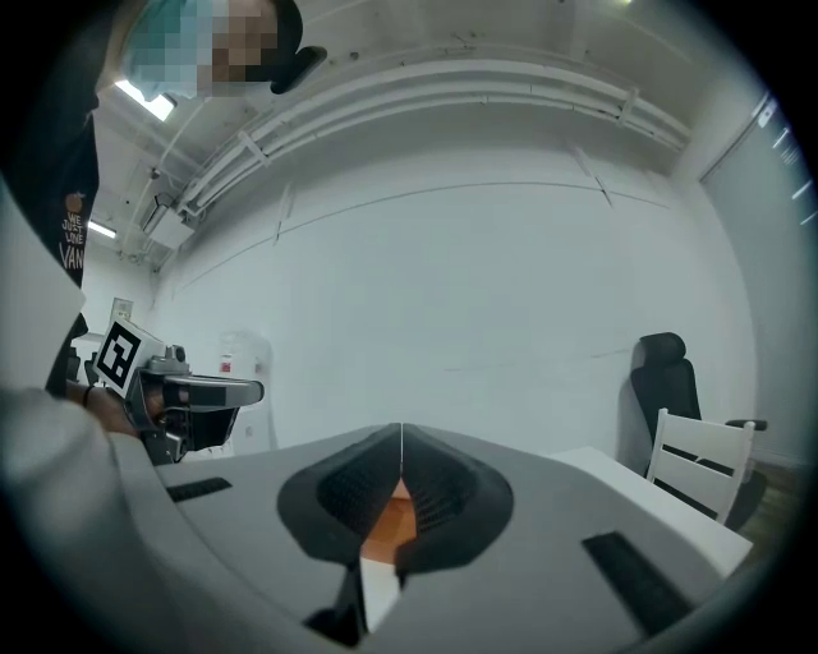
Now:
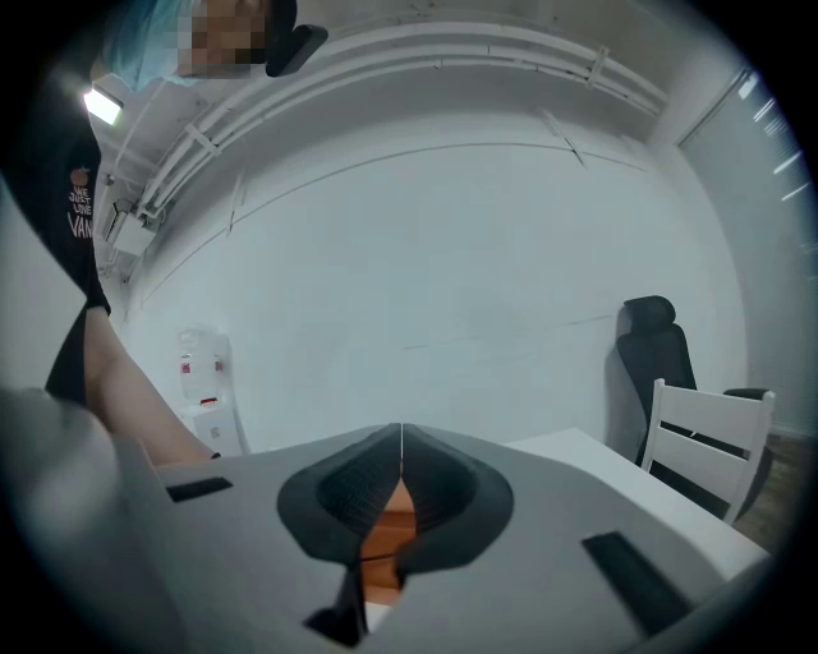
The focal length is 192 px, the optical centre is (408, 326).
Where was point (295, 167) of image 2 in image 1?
[343, 187]
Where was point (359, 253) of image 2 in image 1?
[408, 279]
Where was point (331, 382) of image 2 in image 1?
[373, 394]
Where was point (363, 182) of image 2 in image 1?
[412, 211]
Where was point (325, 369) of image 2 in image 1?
[368, 382]
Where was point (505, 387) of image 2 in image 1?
[530, 410]
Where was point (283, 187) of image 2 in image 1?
[331, 205]
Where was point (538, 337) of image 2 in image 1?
[562, 367]
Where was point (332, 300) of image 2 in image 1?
[380, 320]
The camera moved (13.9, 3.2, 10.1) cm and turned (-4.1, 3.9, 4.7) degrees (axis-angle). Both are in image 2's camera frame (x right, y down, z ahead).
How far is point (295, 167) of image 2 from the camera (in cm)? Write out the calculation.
Same point in image 1: (343, 187)
Lens distortion: too large to triangulate
Depth ≈ 102.2 cm
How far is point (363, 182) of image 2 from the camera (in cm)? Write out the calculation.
Same point in image 1: (412, 211)
Lens distortion: too large to triangulate
Depth ≈ 90.5 cm
